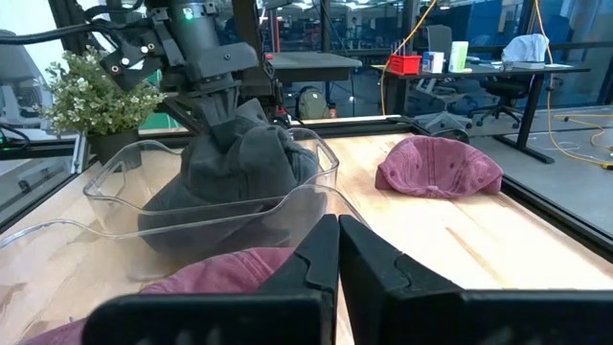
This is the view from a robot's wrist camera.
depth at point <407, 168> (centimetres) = 50.3
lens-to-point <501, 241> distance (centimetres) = 37.5
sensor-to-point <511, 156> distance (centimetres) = 288.8
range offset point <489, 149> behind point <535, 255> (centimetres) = 272.2
